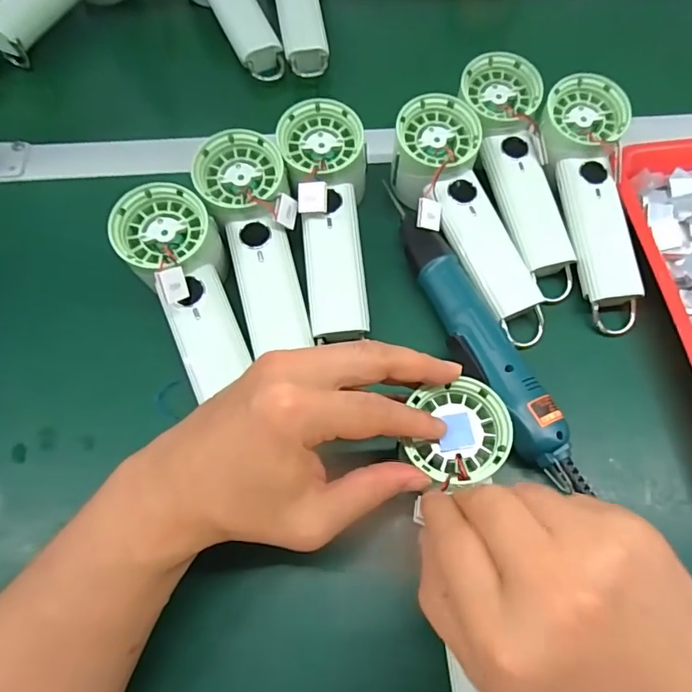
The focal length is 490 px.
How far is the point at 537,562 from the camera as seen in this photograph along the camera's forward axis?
16.3 cm

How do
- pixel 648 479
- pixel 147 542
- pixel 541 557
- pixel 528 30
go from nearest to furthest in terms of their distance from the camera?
1. pixel 541 557
2. pixel 147 542
3. pixel 648 479
4. pixel 528 30

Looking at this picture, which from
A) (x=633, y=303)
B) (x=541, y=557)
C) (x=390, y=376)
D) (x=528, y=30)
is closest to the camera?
(x=541, y=557)

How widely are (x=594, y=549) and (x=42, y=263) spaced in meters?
0.486

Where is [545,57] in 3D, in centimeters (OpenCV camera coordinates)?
(52.4, -74.2, 126.1)

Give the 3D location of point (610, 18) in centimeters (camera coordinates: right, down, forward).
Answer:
(64.9, -79.3, 117.5)

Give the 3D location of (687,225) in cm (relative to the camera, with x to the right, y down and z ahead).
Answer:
(26.9, -9.4, 36.5)

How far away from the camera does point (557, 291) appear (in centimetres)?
36.2

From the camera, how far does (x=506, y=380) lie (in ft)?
0.985

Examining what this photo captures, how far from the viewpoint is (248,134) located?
0.367 m

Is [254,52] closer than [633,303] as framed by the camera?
No

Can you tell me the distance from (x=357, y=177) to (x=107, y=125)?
36.4 centimetres

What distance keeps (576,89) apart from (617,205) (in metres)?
0.098

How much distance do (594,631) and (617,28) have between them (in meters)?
1.474

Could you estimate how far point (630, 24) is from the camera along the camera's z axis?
1168 millimetres

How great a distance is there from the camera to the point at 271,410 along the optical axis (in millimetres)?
209

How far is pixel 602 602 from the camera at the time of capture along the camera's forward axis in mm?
149

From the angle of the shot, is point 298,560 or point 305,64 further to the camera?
point 305,64

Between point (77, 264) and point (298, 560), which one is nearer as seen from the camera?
point (298, 560)

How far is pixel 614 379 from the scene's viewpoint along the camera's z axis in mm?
335

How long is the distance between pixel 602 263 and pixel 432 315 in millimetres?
130

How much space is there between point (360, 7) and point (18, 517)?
1.186m

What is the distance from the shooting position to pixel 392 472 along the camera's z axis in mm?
246
